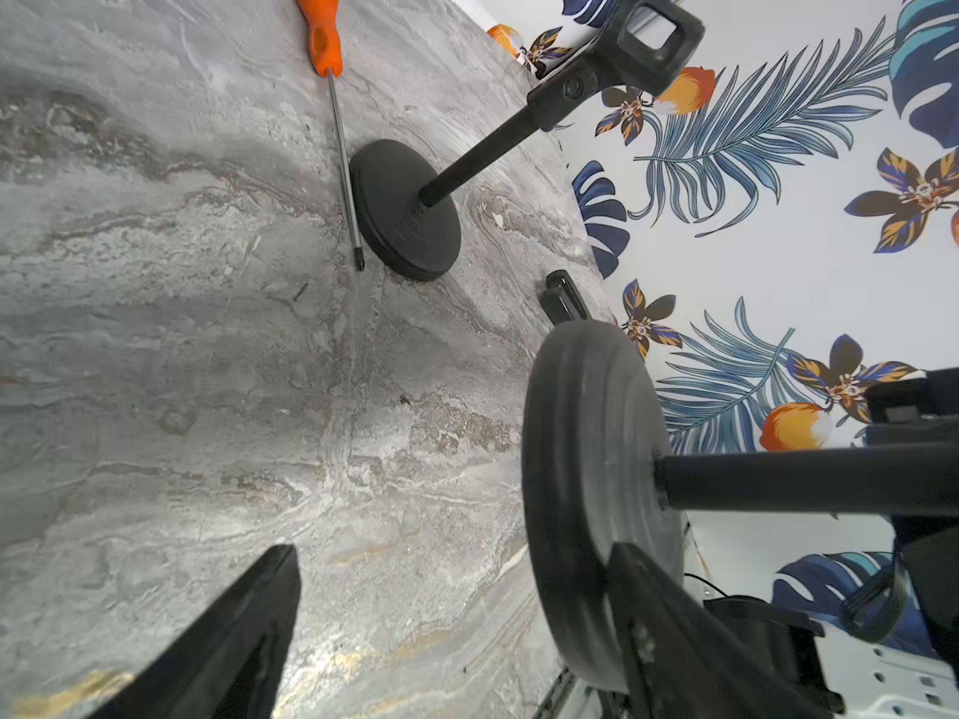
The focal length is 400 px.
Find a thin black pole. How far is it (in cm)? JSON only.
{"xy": [518, 126], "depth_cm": 26.1}
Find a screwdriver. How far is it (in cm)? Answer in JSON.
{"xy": [318, 48], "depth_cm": 30.1}
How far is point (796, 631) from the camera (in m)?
0.353
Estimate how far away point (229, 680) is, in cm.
6.9
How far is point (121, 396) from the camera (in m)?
0.169
